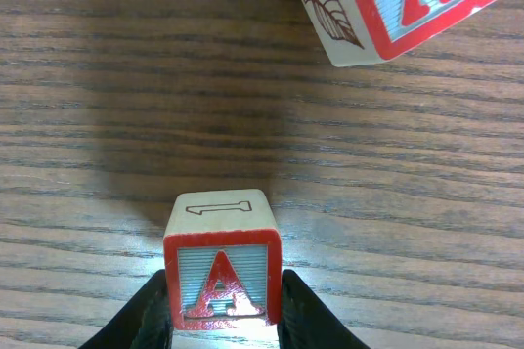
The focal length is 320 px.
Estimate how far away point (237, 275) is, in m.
0.082
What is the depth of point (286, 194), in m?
0.108
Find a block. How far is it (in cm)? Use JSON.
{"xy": [221, 238], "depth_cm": 8.0}
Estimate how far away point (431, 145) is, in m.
0.104
